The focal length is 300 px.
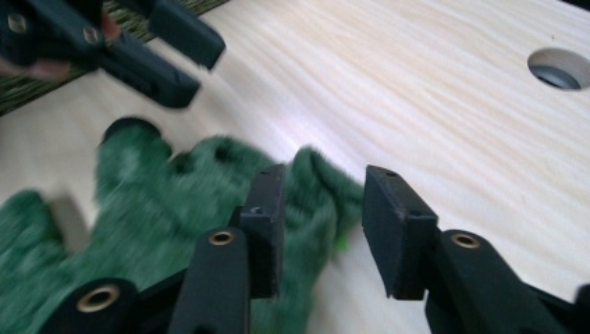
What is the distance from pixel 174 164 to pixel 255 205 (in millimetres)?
125

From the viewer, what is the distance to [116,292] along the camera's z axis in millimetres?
56

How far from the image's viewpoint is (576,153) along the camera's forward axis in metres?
0.205

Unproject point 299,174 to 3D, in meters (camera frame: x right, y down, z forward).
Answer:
(0.003, 0.004, 0.169)

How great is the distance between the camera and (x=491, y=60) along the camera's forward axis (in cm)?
25.4

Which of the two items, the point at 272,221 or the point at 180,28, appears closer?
the point at 272,221

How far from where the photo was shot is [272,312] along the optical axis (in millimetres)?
128

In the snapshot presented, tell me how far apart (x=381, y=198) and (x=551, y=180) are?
0.597 ft

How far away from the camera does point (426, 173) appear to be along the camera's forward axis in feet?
0.678

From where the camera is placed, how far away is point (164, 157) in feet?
0.606

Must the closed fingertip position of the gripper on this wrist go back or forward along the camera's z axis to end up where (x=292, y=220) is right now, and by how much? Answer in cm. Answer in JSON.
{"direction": "forward", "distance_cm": 4.4}

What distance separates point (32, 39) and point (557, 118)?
311mm

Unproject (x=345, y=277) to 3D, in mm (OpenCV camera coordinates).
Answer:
(30, 65, 178)

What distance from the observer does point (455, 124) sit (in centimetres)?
22.5

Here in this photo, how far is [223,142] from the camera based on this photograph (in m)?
0.190

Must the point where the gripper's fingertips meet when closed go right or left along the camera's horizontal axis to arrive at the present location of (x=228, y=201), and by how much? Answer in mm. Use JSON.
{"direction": "left", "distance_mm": 45}

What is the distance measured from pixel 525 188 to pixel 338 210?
0.130 metres

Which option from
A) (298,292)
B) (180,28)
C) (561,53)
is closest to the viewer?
(298,292)

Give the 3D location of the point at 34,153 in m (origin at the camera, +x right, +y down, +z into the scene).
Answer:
(-0.212, -0.011, 0.244)

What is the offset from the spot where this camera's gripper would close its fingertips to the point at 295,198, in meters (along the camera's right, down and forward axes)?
(-0.008, 0.011, 0.054)

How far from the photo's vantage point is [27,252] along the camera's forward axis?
0.174 meters

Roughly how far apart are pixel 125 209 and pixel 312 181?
0.329 feet

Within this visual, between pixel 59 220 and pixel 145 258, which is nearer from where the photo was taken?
pixel 145 258

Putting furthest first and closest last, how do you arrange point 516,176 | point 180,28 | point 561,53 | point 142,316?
point 561,53
point 516,176
point 180,28
point 142,316

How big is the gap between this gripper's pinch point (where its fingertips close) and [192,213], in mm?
82

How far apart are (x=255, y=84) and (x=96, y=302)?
0.749 ft

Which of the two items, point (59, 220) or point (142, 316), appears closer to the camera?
point (142, 316)
